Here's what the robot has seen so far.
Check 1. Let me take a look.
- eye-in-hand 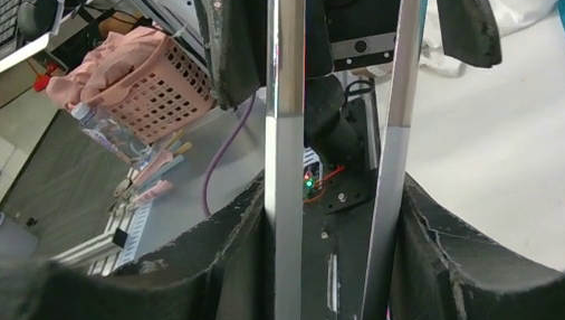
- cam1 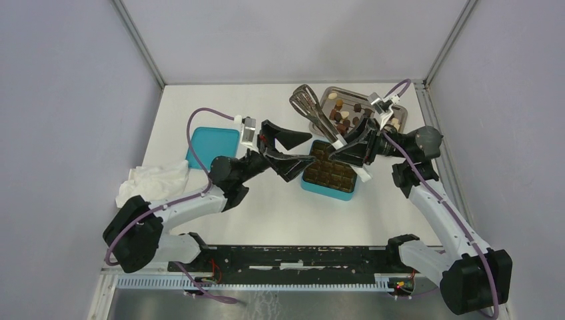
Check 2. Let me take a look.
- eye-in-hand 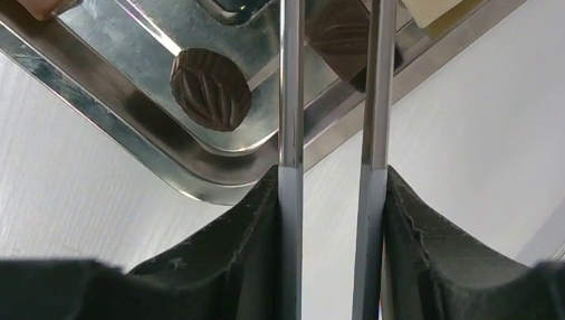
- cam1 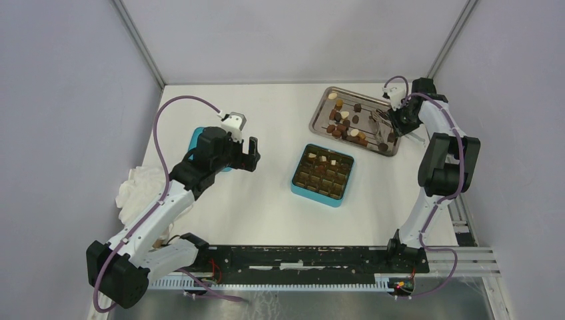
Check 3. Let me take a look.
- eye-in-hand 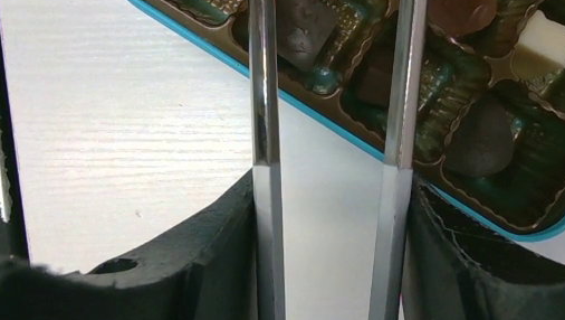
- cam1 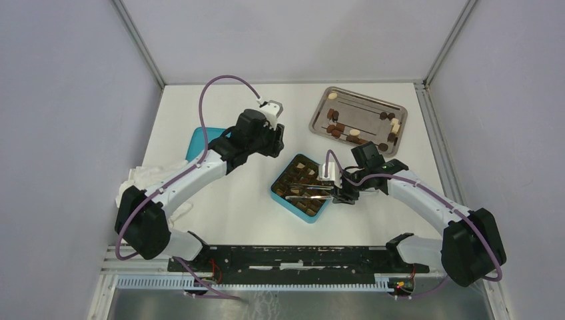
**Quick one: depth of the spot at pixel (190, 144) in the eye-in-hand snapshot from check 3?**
The range from the camera to the spot at pixel (190, 144) in the eye-in-hand snapshot from check 3 is 0.22 m.

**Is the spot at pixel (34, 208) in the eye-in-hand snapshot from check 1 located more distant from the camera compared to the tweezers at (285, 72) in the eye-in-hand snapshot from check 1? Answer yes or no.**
Yes.

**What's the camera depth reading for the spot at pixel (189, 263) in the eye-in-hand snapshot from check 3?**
The camera depth at the spot at pixel (189, 263) in the eye-in-hand snapshot from check 3 is 0.08 m.

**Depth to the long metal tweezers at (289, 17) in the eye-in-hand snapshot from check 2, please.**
Measured from the camera, the long metal tweezers at (289, 17) in the eye-in-hand snapshot from check 2 is 0.11 m away.

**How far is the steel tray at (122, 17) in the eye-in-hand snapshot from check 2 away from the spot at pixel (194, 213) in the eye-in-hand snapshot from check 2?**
Taking depth into account, the steel tray at (122, 17) in the eye-in-hand snapshot from check 2 and the spot at pixel (194, 213) in the eye-in-hand snapshot from check 2 are 0.10 m apart.

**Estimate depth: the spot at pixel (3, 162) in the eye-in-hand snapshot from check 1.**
Looking through the camera, the spot at pixel (3, 162) in the eye-in-hand snapshot from check 1 is about 4.58 m away.

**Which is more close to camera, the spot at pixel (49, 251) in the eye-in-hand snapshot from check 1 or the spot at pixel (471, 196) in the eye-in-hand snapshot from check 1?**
Of the spot at pixel (49, 251) in the eye-in-hand snapshot from check 1 and the spot at pixel (471, 196) in the eye-in-hand snapshot from check 1, the one in front from the camera's view is the spot at pixel (471, 196) in the eye-in-hand snapshot from check 1.

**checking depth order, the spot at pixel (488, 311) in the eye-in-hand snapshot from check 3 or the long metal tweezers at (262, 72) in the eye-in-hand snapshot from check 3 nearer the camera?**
Checking the spot at pixel (488, 311) in the eye-in-hand snapshot from check 3 against the long metal tweezers at (262, 72) in the eye-in-hand snapshot from check 3, the one with less depth is the spot at pixel (488, 311) in the eye-in-hand snapshot from check 3.

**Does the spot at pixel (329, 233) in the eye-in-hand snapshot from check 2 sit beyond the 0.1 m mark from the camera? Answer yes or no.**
Yes.

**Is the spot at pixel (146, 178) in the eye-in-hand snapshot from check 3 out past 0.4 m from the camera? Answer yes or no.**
No.

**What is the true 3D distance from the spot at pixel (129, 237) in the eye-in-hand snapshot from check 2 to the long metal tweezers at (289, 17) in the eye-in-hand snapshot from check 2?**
distance from the spot at pixel (129, 237) in the eye-in-hand snapshot from check 2 to the long metal tweezers at (289, 17) in the eye-in-hand snapshot from check 2 is roughly 0.17 m

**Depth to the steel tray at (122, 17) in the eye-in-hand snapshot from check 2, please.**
Along the camera's viewing axis, the steel tray at (122, 17) in the eye-in-hand snapshot from check 2 is 0.19 m out.

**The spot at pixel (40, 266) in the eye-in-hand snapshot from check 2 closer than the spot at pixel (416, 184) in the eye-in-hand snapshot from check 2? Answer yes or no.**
Yes.

